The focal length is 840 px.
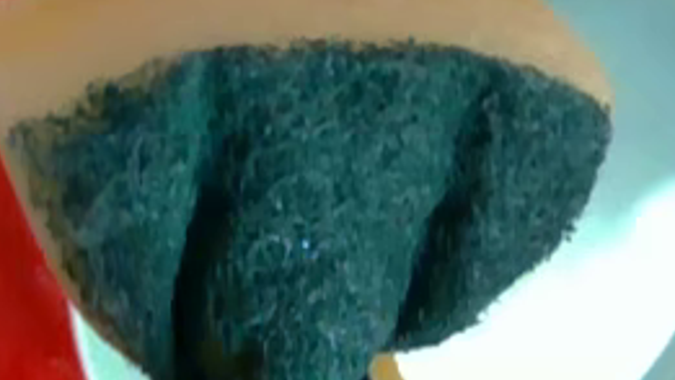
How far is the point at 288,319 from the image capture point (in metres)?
0.076

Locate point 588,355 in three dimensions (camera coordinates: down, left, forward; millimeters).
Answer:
(43, -66, 228)

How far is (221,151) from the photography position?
0.245 feet

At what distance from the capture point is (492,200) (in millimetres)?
82

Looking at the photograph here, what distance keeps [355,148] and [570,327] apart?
0.164 metres

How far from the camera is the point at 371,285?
0.260 feet

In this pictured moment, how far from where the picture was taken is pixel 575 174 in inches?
3.35

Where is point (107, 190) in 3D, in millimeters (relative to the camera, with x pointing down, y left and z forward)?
(0, 20, 72)

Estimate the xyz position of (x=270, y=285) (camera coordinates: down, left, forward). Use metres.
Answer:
(0.008, 0.006, 0.076)

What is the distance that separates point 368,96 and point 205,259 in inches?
0.82

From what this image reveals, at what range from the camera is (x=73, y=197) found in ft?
0.238

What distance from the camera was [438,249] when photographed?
84 millimetres

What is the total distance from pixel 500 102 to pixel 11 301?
147 mm

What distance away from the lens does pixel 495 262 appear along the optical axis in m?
0.085

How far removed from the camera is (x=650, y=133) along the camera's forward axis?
212 millimetres
